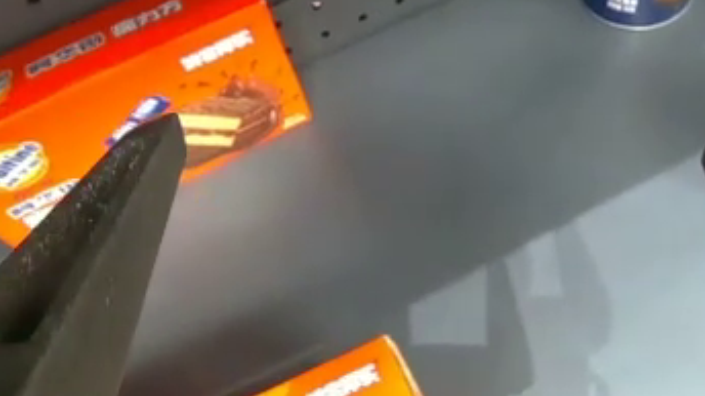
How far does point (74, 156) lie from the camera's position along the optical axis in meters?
0.335

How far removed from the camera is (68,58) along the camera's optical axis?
1.018ft

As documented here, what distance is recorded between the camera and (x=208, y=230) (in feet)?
1.211

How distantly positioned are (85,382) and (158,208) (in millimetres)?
33

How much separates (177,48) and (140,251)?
221 millimetres

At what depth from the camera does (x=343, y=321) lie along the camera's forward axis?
33.2 cm

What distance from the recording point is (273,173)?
1.247ft

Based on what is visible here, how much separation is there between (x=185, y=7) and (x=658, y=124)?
24.8cm

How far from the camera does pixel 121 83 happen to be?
312 millimetres

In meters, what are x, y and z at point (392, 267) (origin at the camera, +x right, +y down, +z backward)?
(0.021, 0.035, -0.341)

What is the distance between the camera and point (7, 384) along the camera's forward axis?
2.91 inches

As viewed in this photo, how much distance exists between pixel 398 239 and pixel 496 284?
2.15 inches

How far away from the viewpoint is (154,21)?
1.022 ft

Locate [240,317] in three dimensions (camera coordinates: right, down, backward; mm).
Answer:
(-54, 58, -341)

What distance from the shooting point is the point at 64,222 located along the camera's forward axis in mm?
95

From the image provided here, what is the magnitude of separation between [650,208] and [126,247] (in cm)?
29.6

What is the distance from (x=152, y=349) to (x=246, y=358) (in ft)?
0.158

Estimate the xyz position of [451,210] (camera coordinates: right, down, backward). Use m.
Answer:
(0.052, 0.006, -0.350)
